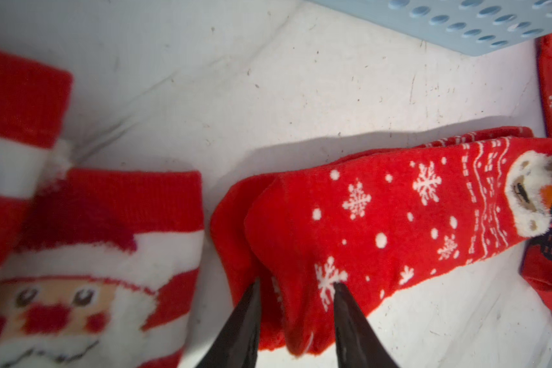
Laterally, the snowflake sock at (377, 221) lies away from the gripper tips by 37 mm right.
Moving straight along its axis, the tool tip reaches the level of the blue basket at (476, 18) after 74 mm.
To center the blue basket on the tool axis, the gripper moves 93 mm right and 104 mm up.
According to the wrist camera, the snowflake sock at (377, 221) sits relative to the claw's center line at 21 mm up.
